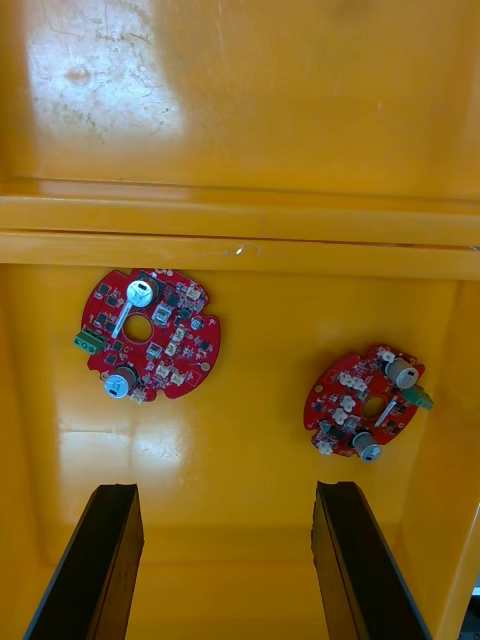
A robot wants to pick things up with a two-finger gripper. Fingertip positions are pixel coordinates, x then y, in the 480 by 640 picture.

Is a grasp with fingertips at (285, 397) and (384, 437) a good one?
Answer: Yes

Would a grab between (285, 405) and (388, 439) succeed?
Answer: Yes

